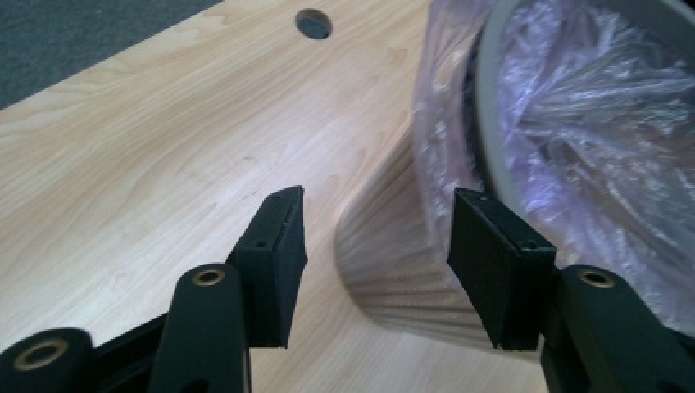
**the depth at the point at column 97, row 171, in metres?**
It's about 0.328 metres away.

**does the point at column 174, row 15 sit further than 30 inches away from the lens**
Yes.

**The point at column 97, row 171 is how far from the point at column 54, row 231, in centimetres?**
6.3 centimetres

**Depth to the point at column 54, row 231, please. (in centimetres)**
Its depth is about 30.4 centimetres.

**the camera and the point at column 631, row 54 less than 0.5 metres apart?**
Yes.

